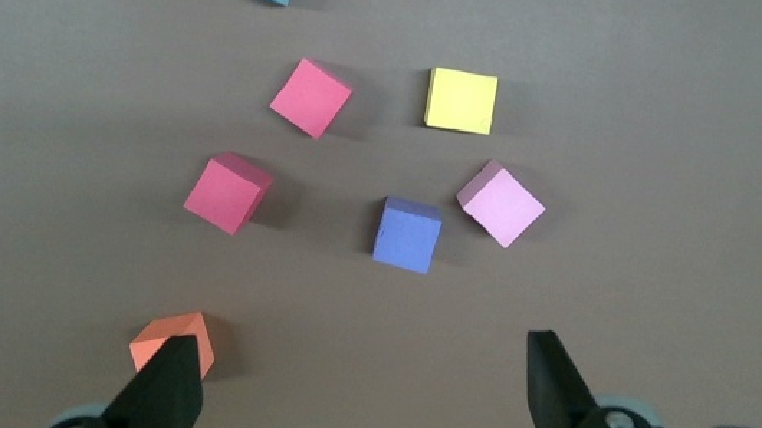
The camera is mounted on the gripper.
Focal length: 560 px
**If only the gripper can be moved, which way, right or left, should it go in the camera image to line up with the pink block at <314, 95>?**
left

**Suppose the pink block at <314, 95> is slid to the left in the camera's view while the gripper stays still. Relative to the gripper, is the pink block at <314, 95> moving away from it or toward it?**
away from it

**After giving the photo a quarter turn to the left, is the gripper below or above the yellow block at <460, 99>?**
below

